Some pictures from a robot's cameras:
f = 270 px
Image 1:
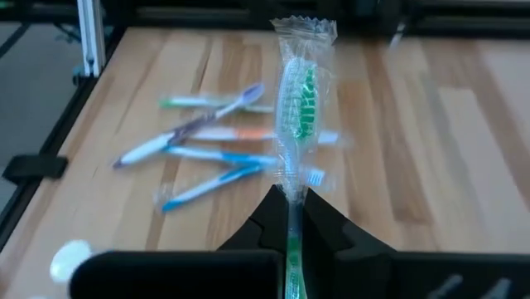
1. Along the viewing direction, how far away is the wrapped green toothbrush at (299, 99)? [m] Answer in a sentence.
In camera coordinates, the wrapped green toothbrush at (299, 99) has a depth of 0.093 m.
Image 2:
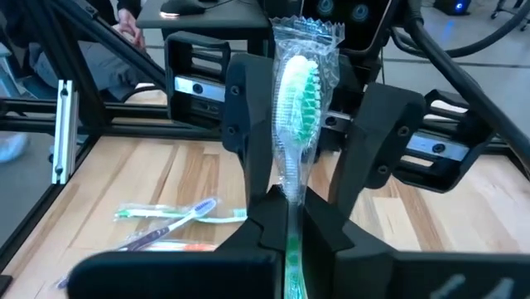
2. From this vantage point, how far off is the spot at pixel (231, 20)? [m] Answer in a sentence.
Relative to the camera, the spot at pixel (231, 20) sits at a depth of 0.736 m.
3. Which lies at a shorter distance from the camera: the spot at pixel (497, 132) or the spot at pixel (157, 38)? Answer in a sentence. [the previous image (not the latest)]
The spot at pixel (497, 132) and the spot at pixel (157, 38) differ in depth, and the closer of them is the spot at pixel (497, 132).
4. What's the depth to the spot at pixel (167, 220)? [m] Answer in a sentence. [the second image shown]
The spot at pixel (167, 220) appears at a camera distance of 0.342 m.
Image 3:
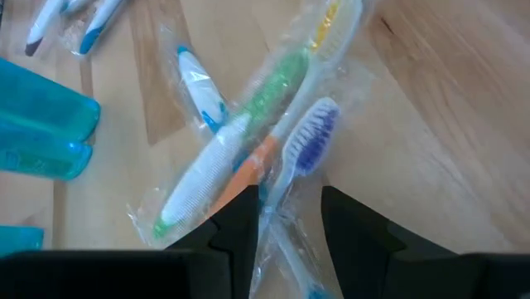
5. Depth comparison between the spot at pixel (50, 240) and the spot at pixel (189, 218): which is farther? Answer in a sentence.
Depth comparison of the spot at pixel (50, 240) and the spot at pixel (189, 218): the farther is the spot at pixel (50, 240).
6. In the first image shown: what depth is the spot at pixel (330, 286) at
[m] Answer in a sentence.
Measured from the camera, the spot at pixel (330, 286) is 0.061 m away.
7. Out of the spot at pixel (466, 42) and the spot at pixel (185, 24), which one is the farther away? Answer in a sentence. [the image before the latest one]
Given the spot at pixel (466, 42) and the spot at pixel (185, 24), the farther one from the lens is the spot at pixel (466, 42).
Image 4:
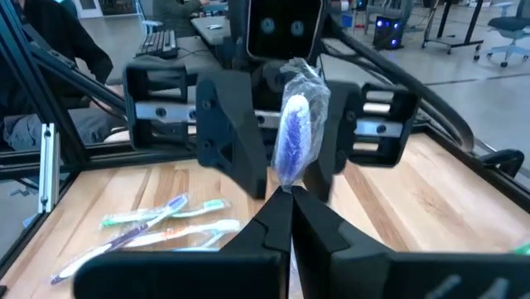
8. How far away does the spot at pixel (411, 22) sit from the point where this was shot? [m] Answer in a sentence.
Along the camera's viewing axis, the spot at pixel (411, 22) is 4.919 m out.
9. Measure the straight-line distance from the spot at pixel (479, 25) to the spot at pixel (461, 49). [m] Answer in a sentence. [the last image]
The straight-line distance between the spot at pixel (479, 25) and the spot at pixel (461, 49) is 0.594 m.
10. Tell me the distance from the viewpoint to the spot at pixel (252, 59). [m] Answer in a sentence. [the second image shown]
Measured from the camera, the spot at pixel (252, 59) is 0.136 m away.
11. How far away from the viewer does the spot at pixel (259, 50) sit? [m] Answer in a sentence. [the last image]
The spot at pixel (259, 50) has a depth from the camera of 0.177 m.
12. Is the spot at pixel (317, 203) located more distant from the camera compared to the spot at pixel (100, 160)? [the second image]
nope
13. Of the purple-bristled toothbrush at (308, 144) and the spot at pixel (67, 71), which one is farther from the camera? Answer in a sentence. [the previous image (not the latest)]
Checking the spot at pixel (67, 71) against the purple-bristled toothbrush at (308, 144), the farther from the camera turns out to be the spot at pixel (67, 71).
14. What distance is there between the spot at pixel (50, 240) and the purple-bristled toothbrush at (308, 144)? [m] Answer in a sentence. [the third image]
The distance from the spot at pixel (50, 240) to the purple-bristled toothbrush at (308, 144) is 0.179 m.
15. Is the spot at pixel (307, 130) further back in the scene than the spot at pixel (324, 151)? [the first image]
nope
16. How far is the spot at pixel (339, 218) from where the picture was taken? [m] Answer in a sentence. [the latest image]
From the lens, the spot at pixel (339, 218) is about 0.075 m away.
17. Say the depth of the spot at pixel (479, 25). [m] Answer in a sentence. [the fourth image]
The spot at pixel (479, 25) has a depth from the camera of 4.433 m.
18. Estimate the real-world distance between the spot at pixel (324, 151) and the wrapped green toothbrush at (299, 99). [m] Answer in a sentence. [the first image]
The segment joining the spot at pixel (324, 151) and the wrapped green toothbrush at (299, 99) has a length of 0.214 m.
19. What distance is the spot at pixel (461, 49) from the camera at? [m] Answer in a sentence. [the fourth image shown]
Seen from the camera, the spot at pixel (461, 49) lies at a depth of 4.316 m.
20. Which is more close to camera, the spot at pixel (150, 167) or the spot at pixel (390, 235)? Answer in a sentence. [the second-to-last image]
When the spot at pixel (150, 167) and the spot at pixel (390, 235) are compared by distance to the camera, the closer is the spot at pixel (390, 235).
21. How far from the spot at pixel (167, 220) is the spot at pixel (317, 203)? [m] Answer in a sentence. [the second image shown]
The direct distance between the spot at pixel (317, 203) and the spot at pixel (167, 220) works out to 0.301 m.
